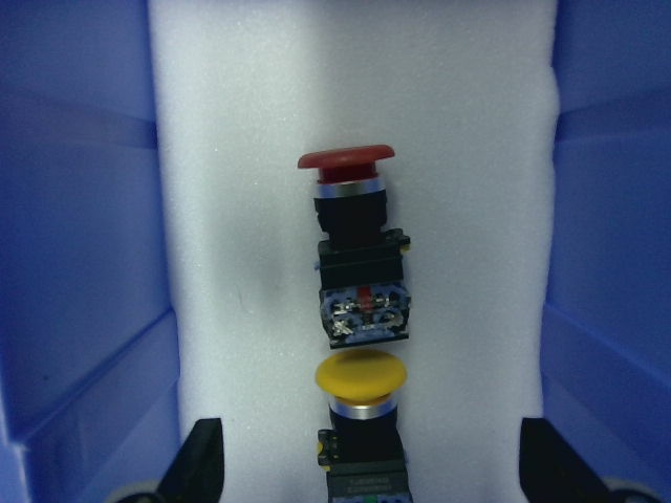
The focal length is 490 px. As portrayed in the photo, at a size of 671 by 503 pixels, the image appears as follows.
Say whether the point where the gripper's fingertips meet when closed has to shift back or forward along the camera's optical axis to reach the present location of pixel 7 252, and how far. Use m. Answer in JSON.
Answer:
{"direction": "back", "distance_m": 0.041}

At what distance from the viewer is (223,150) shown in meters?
0.209

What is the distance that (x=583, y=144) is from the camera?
0.187 metres

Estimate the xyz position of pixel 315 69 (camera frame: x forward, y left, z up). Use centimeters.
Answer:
(20.4, 1.0, 7.7)

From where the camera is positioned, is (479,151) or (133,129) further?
(479,151)

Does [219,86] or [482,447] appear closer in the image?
[219,86]

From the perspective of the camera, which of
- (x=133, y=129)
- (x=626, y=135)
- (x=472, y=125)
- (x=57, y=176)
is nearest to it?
(x=57, y=176)

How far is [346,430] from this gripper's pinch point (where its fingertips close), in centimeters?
4.7

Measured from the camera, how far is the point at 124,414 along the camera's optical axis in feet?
0.567

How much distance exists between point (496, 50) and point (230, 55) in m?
0.111

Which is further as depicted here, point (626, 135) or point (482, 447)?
point (482, 447)

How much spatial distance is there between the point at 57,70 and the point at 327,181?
0.093 metres

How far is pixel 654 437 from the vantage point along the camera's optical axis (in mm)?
149

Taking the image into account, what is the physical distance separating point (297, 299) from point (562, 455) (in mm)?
128

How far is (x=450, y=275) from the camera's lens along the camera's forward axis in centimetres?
21.9

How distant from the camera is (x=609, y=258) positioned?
0.564 ft

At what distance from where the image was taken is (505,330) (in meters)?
0.222

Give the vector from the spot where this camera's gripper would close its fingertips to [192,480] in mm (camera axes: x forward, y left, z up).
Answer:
(-45, 47, 3)

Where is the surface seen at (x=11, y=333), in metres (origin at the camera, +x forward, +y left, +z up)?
(0.119, 0.081, -0.020)

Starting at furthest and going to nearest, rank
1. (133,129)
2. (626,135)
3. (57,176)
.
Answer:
(133,129)
(626,135)
(57,176)

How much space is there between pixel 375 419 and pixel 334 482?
32 millimetres

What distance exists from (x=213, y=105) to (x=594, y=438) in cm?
20.1

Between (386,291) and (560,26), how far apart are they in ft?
0.425

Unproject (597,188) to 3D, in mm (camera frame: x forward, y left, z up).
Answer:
(178, -95, 24)

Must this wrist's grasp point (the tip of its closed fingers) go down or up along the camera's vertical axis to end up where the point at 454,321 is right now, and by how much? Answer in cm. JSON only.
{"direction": "up", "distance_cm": 2.7}

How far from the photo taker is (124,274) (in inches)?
7.04

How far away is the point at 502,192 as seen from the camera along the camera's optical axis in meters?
0.212
